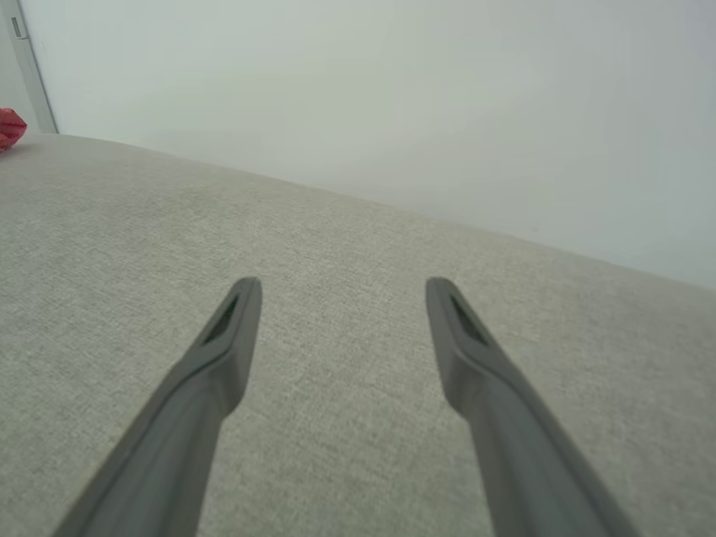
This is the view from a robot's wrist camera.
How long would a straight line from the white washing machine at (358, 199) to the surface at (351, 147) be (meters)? I can't find the white washing machine in this picture.
Find a wall. Give the pixel, then the depth in meters. (390, 68), 0.476 meters
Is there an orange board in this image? No
